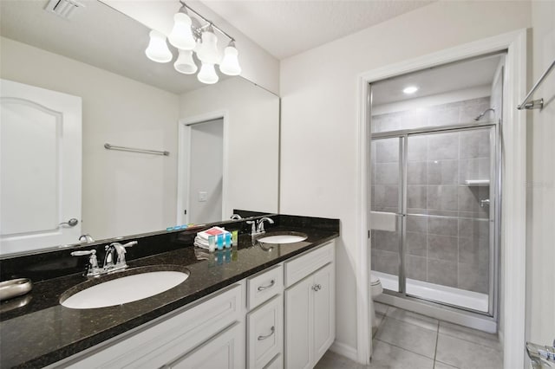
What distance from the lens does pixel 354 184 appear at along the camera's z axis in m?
1.75

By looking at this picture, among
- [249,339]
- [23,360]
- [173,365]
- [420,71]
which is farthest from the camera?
[420,71]

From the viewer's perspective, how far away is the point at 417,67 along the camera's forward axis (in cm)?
154

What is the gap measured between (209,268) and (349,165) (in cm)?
122

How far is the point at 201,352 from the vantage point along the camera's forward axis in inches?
32.8

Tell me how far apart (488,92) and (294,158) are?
241cm

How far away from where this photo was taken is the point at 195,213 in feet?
5.04

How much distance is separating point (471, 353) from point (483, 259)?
126 centimetres

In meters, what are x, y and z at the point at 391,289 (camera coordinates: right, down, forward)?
(1.34, 1.24, 2.78)

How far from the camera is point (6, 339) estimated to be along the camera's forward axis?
0.56 m

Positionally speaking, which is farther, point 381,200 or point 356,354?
point 381,200

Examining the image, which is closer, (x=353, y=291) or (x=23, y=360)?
(x=23, y=360)

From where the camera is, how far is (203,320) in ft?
2.79

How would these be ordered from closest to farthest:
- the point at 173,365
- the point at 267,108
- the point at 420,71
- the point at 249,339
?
the point at 173,365
the point at 249,339
the point at 420,71
the point at 267,108

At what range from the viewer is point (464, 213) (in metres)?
2.75

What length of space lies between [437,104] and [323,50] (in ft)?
6.18

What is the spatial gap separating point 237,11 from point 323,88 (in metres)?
0.82

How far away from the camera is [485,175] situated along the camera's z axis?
8.64 ft

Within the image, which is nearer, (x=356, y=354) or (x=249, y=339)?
(x=249, y=339)

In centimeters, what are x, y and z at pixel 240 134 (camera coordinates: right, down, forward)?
(-30, -40, 191)

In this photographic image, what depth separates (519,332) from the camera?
1231 millimetres

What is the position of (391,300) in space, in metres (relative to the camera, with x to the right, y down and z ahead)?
(1.23, 1.25, 2.55)

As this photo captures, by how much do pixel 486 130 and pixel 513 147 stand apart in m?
1.70
